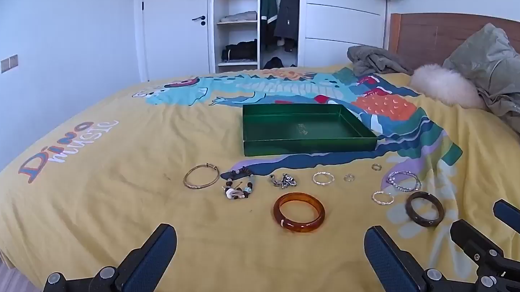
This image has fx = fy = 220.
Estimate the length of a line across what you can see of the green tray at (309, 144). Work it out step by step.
Actual span: about 31.4 cm
Edge pixels: (243, 131), (367, 127)
Apparent span = sqrt((367 - 243)^2 + (131 - 127)^2) = 124 px
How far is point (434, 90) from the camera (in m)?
0.535
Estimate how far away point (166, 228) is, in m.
0.093
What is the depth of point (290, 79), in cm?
104.6
